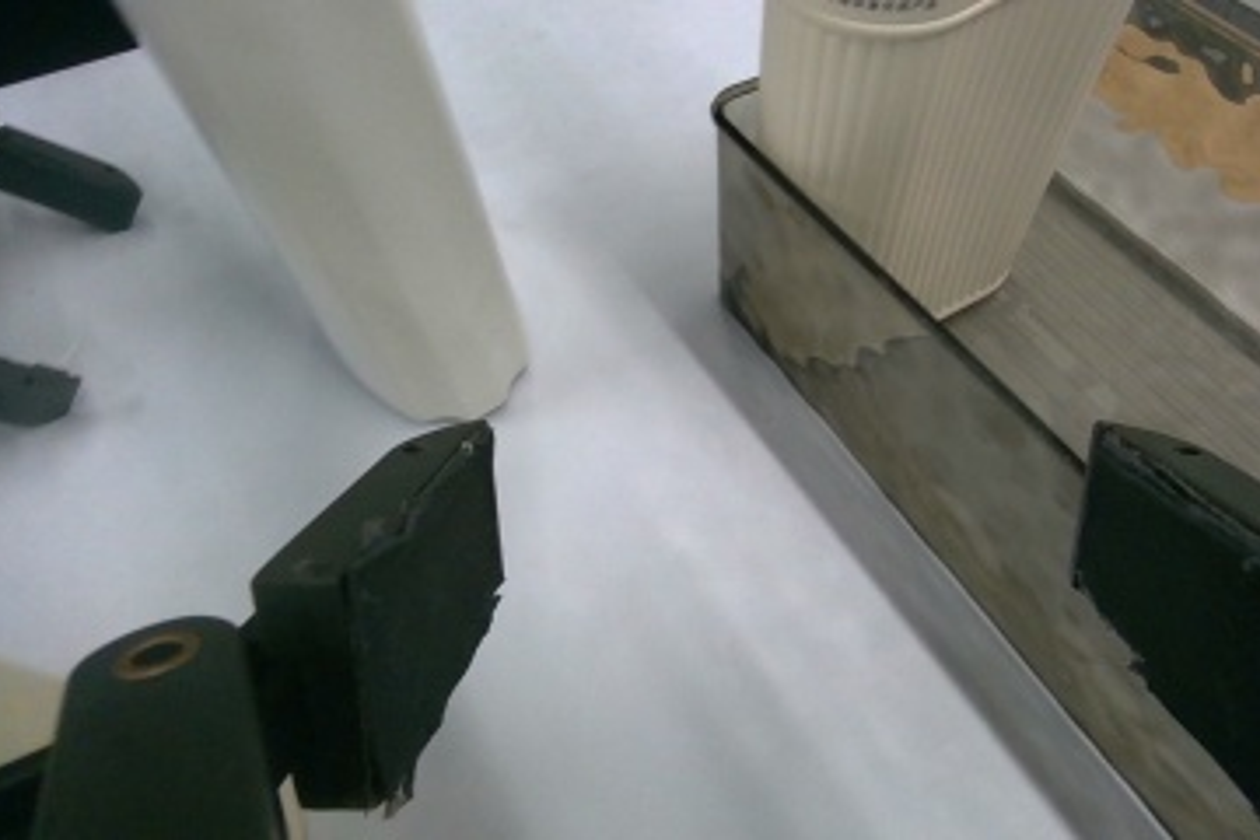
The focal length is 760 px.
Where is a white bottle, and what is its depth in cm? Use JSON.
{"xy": [302, 78], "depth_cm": 14.5}
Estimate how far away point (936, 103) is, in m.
0.171
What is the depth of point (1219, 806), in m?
0.156
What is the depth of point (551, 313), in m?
0.263
